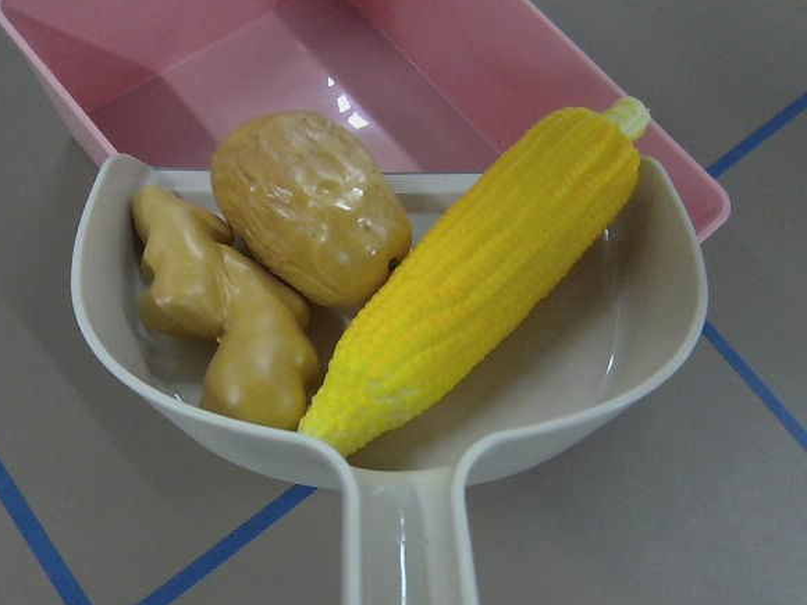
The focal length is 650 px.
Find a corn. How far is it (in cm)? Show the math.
Position in the image: (518, 231)
Endpoints: (432, 230), (523, 318)
Apparent size = sqrt((523 - 432)^2 + (318 - 230)^2) = 127 px
Actual size: about 4.3 cm
Depth = focal length * actual size / apparent size = 650 * 4.3 / 127 = 22.0 cm
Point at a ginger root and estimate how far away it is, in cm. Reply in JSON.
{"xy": [209, 294], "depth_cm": 21.4}
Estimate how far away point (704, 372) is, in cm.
42.0
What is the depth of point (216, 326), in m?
0.21
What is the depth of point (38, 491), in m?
0.34
